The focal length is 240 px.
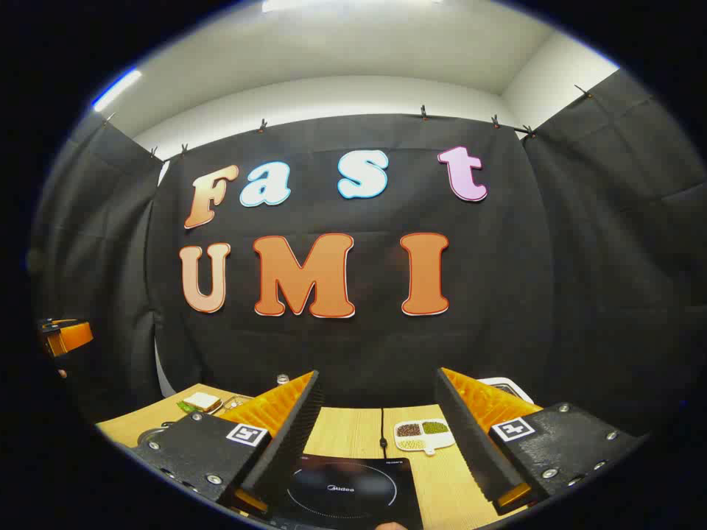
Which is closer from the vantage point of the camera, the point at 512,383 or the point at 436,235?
the point at 512,383

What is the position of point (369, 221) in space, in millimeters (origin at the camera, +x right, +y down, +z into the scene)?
(54, -170, 806)

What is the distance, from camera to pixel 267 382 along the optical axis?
755 millimetres

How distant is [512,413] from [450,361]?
0.775 meters

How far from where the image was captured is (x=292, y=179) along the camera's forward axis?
84.5cm

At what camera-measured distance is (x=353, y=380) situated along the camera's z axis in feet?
2.455

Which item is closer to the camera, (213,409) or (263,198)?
(213,409)

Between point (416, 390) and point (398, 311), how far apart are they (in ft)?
1.143

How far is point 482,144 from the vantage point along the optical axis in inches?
31.80

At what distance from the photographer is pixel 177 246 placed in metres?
0.835

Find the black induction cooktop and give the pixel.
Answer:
[347,489]

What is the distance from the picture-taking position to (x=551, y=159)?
0.664 metres

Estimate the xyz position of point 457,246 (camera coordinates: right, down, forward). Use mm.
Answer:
(364, -74, 768)

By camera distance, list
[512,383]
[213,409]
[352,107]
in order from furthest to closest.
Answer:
1. [352,107]
2. [213,409]
3. [512,383]

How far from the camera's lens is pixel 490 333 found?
711 mm

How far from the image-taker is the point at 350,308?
2.555ft

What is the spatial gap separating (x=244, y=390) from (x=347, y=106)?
150.0 cm

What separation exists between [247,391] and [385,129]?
1361mm
